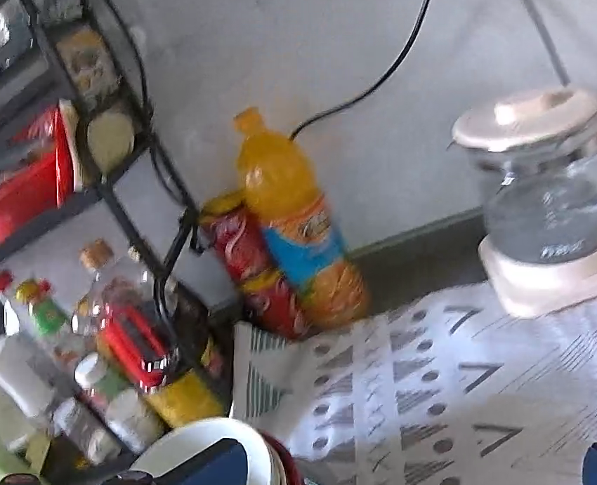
The range from the camera to the cloth near 539,389 is 42.3 cm.
Of point 338,97 and point 60,21, the one farther from the camera is point 338,97.
In the depth comparison of point 285,96 and point 75,251, the closer one is point 285,96.
The real-world distance between the cloth near 539,389 and point 338,97 is approximately 38.9 cm.
As the crow flies, point 285,96 to point 513,462 is 45.7 cm.
By my estimate, point 330,177 is 64.3 cm from the camera.
